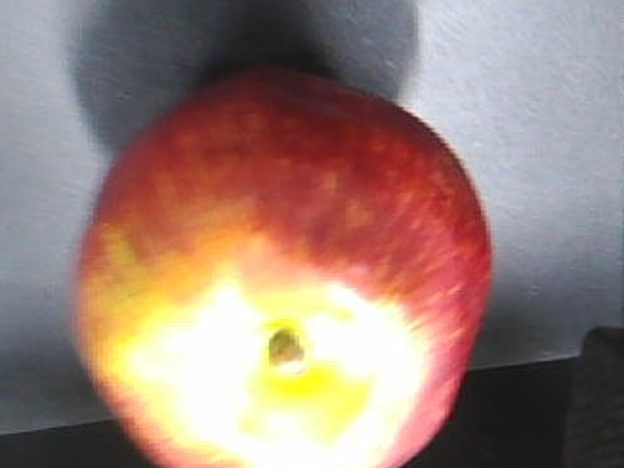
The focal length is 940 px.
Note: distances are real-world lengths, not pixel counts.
Determine the distance from point (x=342, y=209) to point (x=623, y=354).
48 mm
distance camera point (x=27, y=151)
Estimated at 216 mm.
Distance of point (x=430, y=344) from the lens?
That's 155 mm.
